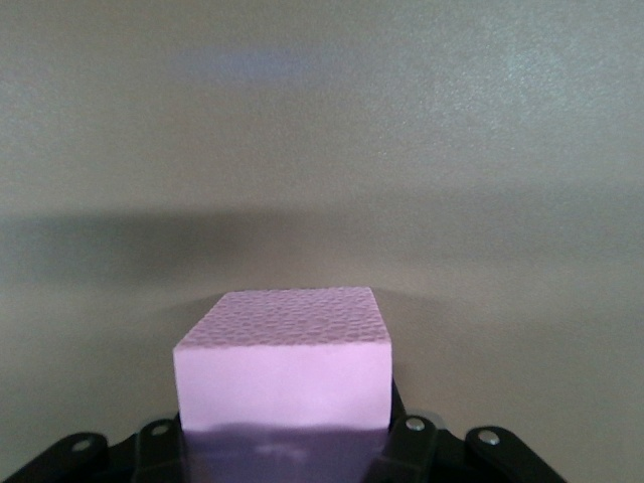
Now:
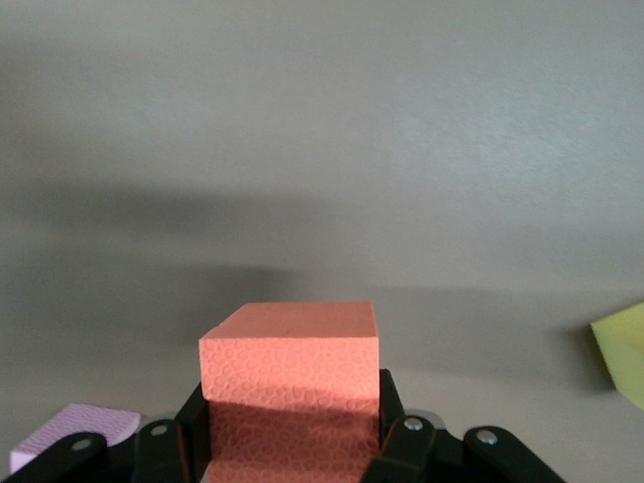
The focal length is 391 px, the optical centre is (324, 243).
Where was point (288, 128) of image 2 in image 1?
out of view
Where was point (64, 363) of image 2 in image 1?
[205, 202]
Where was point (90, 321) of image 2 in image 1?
[252, 95]
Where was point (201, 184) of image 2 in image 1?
out of view
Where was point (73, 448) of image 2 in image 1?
on the gripper
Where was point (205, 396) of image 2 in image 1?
on the gripper
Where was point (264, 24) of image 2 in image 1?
out of view
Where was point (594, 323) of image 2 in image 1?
out of view
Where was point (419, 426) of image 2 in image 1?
on the gripper
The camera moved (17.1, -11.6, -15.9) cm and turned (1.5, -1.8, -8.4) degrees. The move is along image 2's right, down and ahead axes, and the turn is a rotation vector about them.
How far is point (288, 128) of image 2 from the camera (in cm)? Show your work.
Match in image 1: out of view, so can't triangulate
Estimated depth ≈ 27.1 cm
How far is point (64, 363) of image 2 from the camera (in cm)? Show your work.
Match in image 1: (205, 202)
Lens distortion: small
With the camera's turn undone = (205, 202) rotated by (-1.5, 1.8, 8.4) degrees = (225, 197)
Shift in y = 197 − 363 = -166 px
Pixels from centre = 197 − 243 = -46 px
Depth = (focal length × move down − pixels from centre × move ahead) / shift = (391 × (-11.6) − (-46) × (-15.9)) / (-166) = (-4535.6 − 731.4) / (-166) = -5267 / (-166) = 31.7 cm
